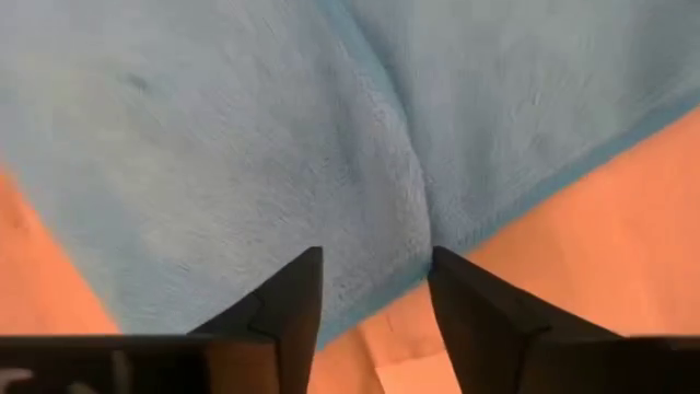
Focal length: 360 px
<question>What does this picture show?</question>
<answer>A robot gripper's two dark fingers are positioned at the edge of a grayish-blue cloth lying on an orange surface.</answer>
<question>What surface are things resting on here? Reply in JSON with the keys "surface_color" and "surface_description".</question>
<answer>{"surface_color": "orange", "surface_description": "a flat, orange-toned surface with a few visible lines"}</answer>
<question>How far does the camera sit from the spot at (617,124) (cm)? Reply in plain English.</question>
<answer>The camera is separated from the spot at (617,124) by 10.2 centimetres.</answer>
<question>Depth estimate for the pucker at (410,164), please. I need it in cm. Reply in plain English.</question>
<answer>Looking through the camera, the pucker at (410,164) is about 11.6 centimetres away.</answer>
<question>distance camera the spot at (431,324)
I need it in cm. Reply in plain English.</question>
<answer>The depth at the spot at (431,324) is 12.1 centimetres.</answer>
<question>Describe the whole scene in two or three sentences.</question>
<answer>A soft-looking, grayish-blue cloth with a brighter blue edge is spread over an orange surface, with a raised fold running down towards its lower edge. Two dark gripper fingers reach in from the bottom of the view, one on each side of the fold. The image is somewhat blurry.</answer>
